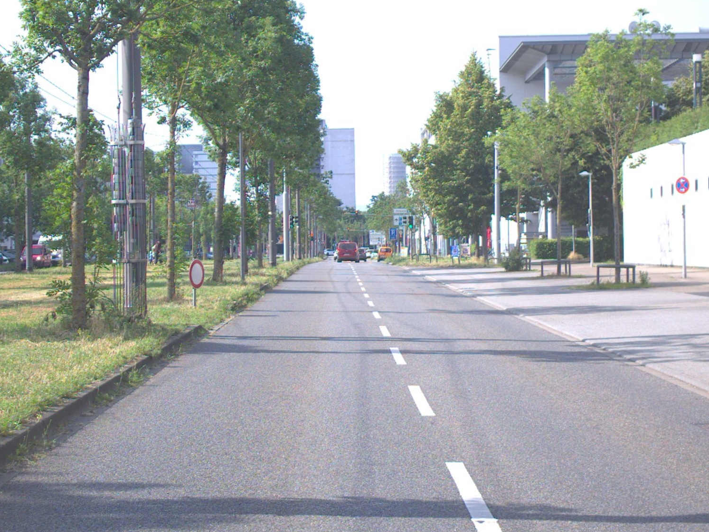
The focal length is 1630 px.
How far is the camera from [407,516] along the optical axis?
892 cm

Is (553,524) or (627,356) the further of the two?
(627,356)

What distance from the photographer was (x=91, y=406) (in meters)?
13.9

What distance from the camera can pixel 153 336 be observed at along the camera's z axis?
21.0 meters

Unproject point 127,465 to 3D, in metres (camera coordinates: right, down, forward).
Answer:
(-1.51, 1.32, 10.85)

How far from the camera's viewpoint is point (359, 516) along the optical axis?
888 cm

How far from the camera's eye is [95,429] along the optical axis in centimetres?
1262

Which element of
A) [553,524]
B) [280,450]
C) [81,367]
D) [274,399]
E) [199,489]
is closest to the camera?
[553,524]

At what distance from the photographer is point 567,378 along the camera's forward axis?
17811 millimetres

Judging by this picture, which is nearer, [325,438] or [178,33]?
[325,438]

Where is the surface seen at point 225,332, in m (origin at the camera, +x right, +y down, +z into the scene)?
(-1.98, 1.01, 25.04)

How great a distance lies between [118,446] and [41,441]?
55cm

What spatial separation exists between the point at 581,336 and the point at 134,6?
348 inches

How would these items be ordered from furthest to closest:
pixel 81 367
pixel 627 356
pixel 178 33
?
1. pixel 178 33
2. pixel 627 356
3. pixel 81 367

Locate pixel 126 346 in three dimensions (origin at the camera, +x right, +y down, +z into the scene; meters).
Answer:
(-2.70, 0.95, 19.22)

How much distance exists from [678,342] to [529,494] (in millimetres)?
13866

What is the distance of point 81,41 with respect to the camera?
877 inches

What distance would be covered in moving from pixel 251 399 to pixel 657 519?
6642mm

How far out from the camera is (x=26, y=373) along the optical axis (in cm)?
1534

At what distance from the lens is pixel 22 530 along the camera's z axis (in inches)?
329

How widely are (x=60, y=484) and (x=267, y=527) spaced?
191 cm

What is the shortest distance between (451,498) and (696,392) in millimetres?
7477

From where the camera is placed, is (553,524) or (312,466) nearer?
(553,524)
